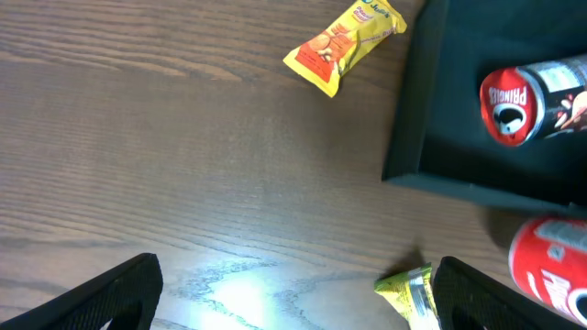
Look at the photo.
the yellow packet @ (325,58) relative to the jaws, all three axes please
Report lengths in inches.
Right 1.1in / up 1.5in / forward 9.2in.
